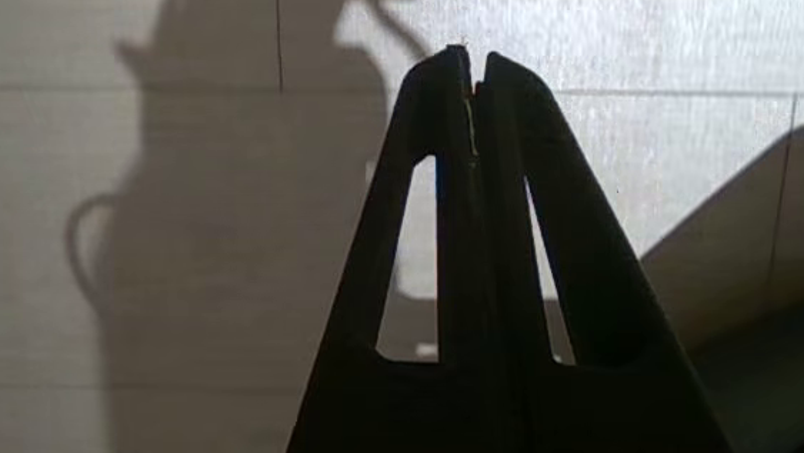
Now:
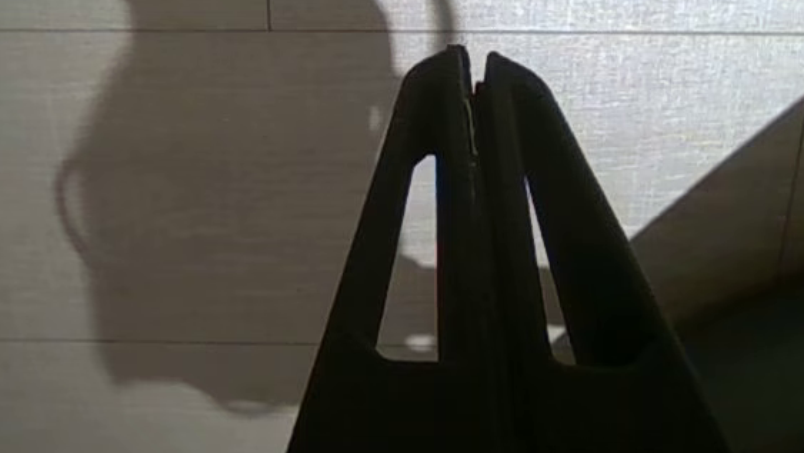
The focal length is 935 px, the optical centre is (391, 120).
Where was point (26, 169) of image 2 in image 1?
[46, 219]
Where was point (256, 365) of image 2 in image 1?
[262, 411]
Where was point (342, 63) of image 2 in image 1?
[342, 120]
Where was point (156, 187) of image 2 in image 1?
[169, 238]
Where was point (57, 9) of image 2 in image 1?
[82, 68]
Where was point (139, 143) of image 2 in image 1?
[154, 195]
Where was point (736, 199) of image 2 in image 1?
[721, 252]
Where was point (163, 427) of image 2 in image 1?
out of view
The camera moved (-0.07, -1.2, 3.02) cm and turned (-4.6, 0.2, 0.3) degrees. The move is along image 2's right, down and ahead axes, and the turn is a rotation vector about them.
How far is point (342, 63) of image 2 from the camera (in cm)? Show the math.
Same point in image 1: (342, 120)
Lens distortion: small
With the camera's turn undone = (342, 120) rotated by (4.6, -0.2, -0.3) degrees = (338, 45)
Parallax in y = 45 - 63 = -18 px
Pixels from centre = 45 - 120 = -75 px
Depth = (focal length * move down - pixels from centre * move ahead) / parallax = (935 * (-1.2) - (-75) * 3.02) / (-18) = (-1122 - (-226.5)) / (-18) = -895.5 / (-18) = 49.8 cm
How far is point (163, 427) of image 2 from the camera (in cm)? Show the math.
Same point in image 1: out of view, so can't triangulate
Depth by eye ≈ 59.7 cm
